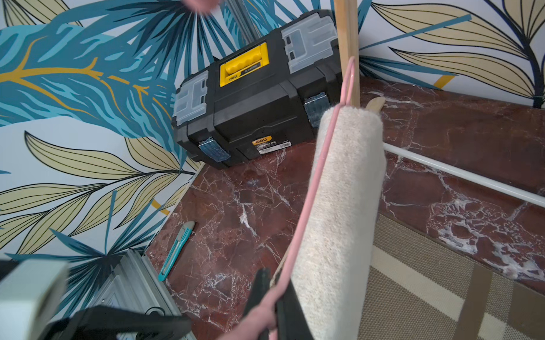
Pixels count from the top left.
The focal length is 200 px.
<question>which one closer to camera, pixel (87, 137) or pixel (377, 312)?</question>
<answer>Pixel (377, 312)</answer>
<question>Please estimate how far pixel (194, 237) lies from pixel (230, 158). I need it in cm.</question>
<answer>22.5 cm</answer>
<question>Pixel (84, 39) is how far from the camera in cm?</question>
<answer>37.7 cm</answer>
<question>Any idea how far pixel (377, 312) is from pixel (84, 39) in cm?</question>
<answer>70.8 cm</answer>
